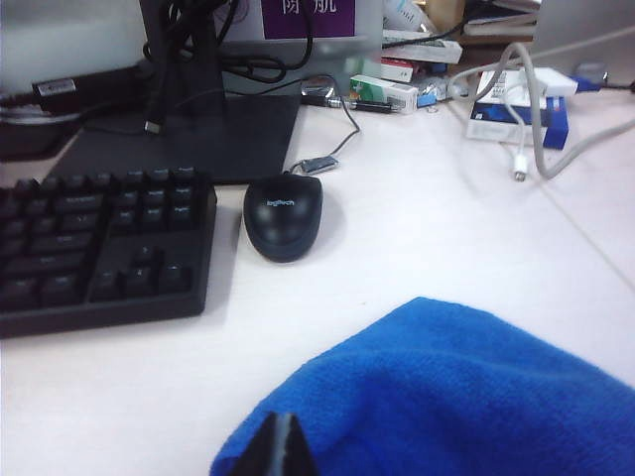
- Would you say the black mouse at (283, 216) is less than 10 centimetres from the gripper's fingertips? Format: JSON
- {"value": false}
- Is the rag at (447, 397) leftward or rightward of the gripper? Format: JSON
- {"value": "right"}
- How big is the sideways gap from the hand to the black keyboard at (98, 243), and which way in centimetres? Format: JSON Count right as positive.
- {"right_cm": -15}
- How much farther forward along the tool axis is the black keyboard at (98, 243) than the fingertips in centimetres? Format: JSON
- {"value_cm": 20}
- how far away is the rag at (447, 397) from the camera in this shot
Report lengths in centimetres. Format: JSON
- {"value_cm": 17}
